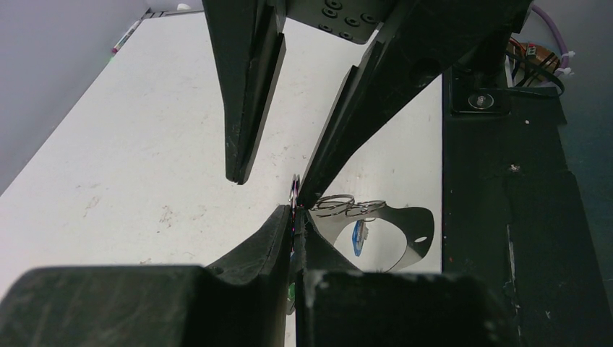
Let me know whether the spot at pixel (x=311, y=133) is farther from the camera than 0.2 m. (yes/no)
Yes.
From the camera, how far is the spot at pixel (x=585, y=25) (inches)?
About 17.8 in.
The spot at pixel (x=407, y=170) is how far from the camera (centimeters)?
About 38.7 cm.
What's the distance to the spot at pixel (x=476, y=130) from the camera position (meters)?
About 0.394 m.
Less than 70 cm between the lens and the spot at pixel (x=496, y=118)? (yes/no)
Yes.
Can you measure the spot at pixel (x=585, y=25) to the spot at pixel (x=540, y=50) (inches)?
About 3.2 in.
